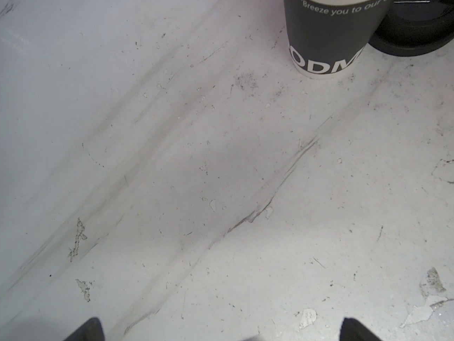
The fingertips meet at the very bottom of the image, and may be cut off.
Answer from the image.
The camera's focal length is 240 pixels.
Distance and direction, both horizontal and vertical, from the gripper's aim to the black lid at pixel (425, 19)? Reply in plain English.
The sideways and vertical offset from the gripper's axis to the black lid at pixel (425, 19) is 16.6 centimeters right and 12.3 centimeters up.
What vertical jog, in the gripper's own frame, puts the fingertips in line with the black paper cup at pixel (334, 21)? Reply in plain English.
The TCP, moving up or down in the gripper frame to center on the black paper cup at pixel (334, 21), needs to go 11.4 centimeters up.
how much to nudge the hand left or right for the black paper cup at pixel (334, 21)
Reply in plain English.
The side-to-side move that centers the gripper on the black paper cup at pixel (334, 21) is 7.0 centimeters right.
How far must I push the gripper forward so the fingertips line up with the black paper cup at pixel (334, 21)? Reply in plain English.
Ignoring sideways offset, the black paper cup at pixel (334, 21) is ahead of the fingertips along the tool axis by 11.4 centimeters.
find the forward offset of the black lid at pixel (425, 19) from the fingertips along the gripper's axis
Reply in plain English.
The gripper's remaining advance to be level with the black lid at pixel (425, 19) is 16.8 centimeters.
